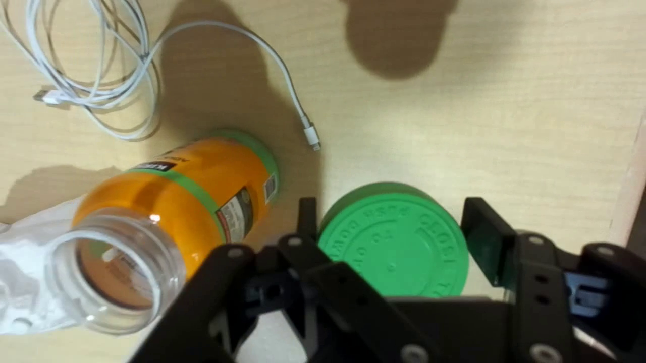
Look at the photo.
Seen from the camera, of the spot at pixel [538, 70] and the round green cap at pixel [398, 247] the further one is the spot at pixel [538, 70].
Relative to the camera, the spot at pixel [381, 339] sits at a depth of 2.9 in.
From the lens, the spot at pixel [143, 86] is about 13.1 in away.
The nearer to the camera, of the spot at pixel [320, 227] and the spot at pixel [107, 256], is the spot at pixel [320, 227].
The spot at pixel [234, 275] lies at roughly 4.0 in from the camera.
